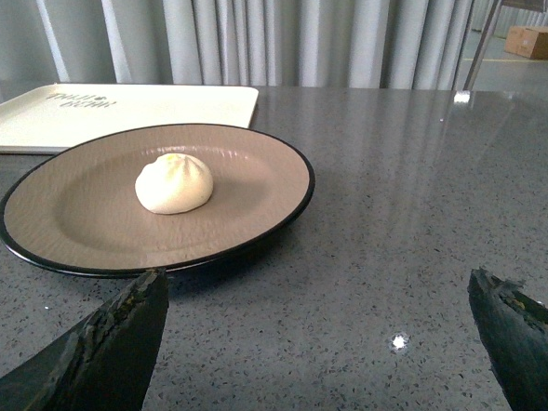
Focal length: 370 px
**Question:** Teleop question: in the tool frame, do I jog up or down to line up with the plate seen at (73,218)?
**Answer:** down

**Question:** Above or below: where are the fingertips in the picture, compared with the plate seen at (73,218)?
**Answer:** below

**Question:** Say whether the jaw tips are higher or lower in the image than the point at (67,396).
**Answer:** higher

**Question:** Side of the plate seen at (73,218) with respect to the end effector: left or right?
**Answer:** left

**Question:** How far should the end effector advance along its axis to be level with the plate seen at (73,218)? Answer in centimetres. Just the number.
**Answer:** 14.4

